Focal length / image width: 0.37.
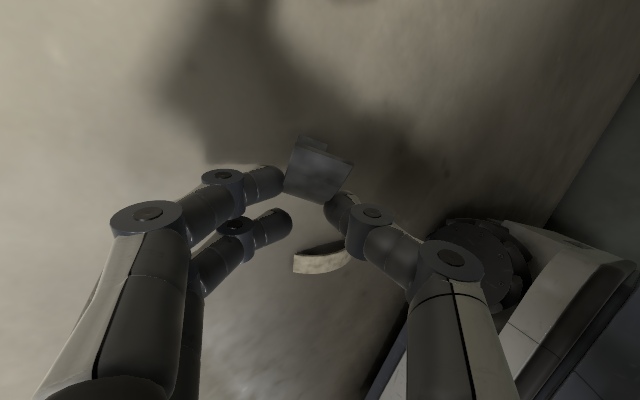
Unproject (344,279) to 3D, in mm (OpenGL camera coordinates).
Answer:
(31, -100, -318)

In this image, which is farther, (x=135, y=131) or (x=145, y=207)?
(x=135, y=131)

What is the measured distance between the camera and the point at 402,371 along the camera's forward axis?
0.369 m

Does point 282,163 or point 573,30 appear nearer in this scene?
point 282,163

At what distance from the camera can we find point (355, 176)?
0.842 feet

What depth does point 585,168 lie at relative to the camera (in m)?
0.668

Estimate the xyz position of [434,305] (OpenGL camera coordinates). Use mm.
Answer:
(30, -28, -66)

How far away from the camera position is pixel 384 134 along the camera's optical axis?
25.5 cm

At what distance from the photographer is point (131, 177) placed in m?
0.157

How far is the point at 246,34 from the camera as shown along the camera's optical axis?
0.159 meters

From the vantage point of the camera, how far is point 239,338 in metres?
0.263

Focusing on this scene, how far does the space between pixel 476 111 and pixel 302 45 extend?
255 millimetres

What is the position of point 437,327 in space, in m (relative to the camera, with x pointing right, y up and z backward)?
(0.028, -0.030, -0.060)

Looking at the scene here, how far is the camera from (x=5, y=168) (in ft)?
0.419

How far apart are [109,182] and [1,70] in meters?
0.064

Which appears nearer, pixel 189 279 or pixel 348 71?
pixel 189 279

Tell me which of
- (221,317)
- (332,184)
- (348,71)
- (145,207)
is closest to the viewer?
(145,207)

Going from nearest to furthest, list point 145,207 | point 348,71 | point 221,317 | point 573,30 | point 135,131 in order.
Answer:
point 145,207
point 135,131
point 348,71
point 221,317
point 573,30

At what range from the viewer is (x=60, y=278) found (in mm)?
159

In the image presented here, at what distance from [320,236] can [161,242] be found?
0.683 ft

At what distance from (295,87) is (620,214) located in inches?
33.96

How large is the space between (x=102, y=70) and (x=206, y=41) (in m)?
0.056

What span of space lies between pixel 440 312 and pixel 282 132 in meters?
0.167
